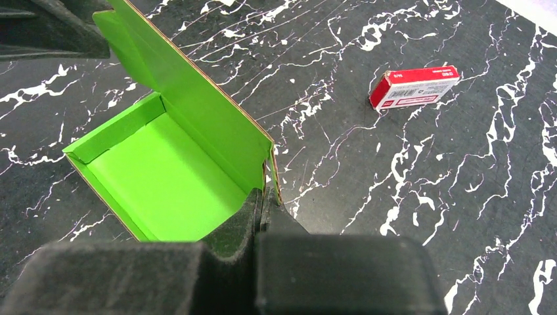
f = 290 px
How long is the box at (408, 88)? (Unit: mm) A rough figure will do. Answer in a sentence.
I make the box at (408, 88) about 74 mm.
From the camera, how far is the box at (408, 88)? (Unit: mm) A rough figure will do. Tell me briefly.
Somewhere near 249 mm.
